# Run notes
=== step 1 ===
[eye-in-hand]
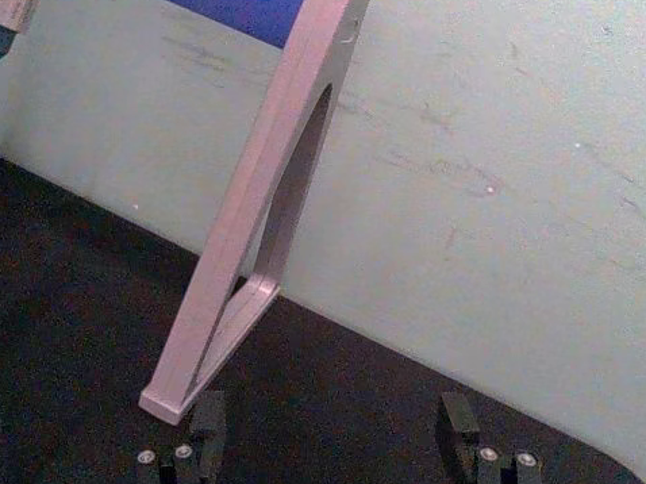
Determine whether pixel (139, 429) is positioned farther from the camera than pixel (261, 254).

No

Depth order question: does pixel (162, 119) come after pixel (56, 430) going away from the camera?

Yes

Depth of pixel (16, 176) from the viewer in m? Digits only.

0.454

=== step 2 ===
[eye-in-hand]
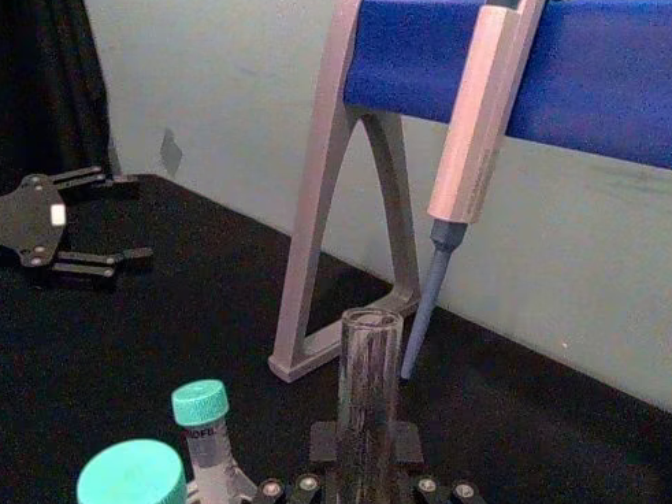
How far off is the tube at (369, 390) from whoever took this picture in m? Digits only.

0.137

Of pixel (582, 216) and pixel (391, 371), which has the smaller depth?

pixel (391, 371)

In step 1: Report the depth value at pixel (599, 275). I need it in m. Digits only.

0.389

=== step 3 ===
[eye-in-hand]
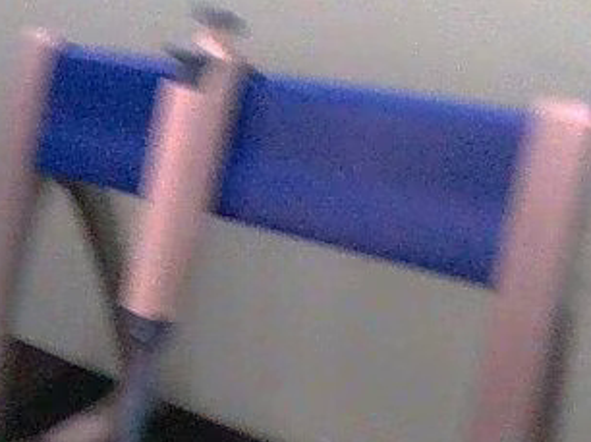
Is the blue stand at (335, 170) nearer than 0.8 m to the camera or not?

Yes

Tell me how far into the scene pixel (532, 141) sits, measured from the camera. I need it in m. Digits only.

0.274

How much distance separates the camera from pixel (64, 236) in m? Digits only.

0.584

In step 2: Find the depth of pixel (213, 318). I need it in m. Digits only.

0.483

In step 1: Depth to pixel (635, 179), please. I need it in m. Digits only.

0.362

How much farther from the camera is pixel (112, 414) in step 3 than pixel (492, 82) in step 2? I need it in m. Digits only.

0.273

